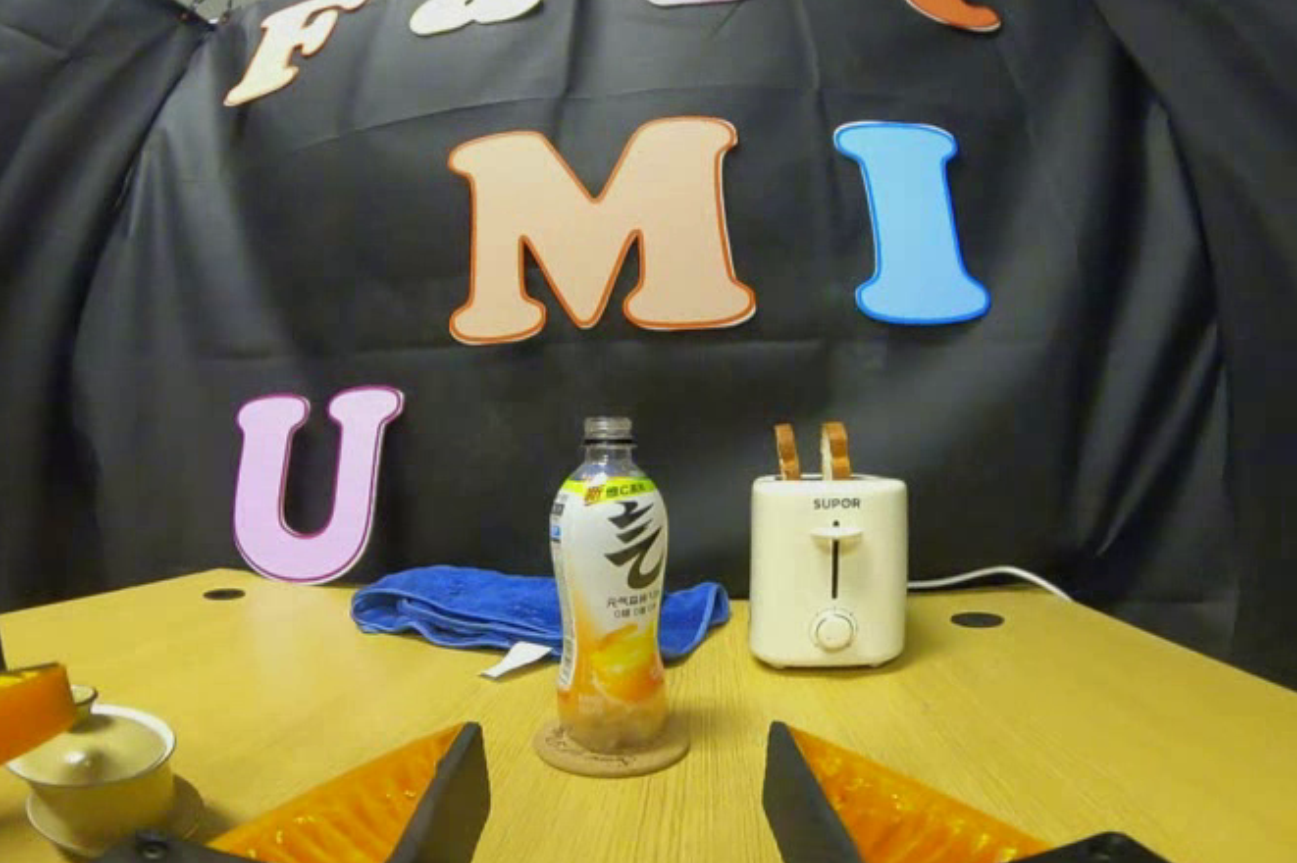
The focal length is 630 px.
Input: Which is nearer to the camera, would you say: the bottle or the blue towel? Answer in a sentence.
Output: In this photo, of the bottle and the blue towel, the one closer to the camera is the bottle.
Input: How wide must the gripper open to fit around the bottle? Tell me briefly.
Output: The width of the bottle is 0.056 m.
